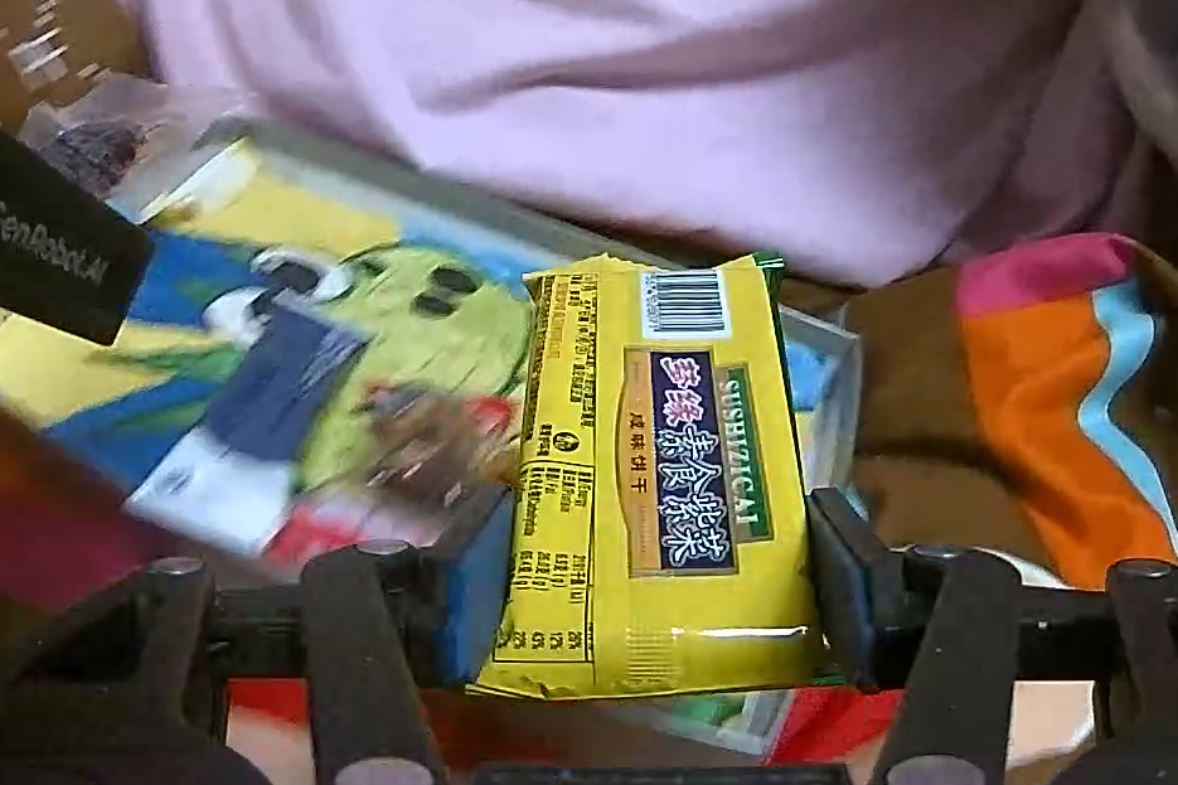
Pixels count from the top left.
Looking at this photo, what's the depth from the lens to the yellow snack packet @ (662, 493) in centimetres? 14.5 centimeters.
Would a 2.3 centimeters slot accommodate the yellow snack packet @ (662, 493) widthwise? No.
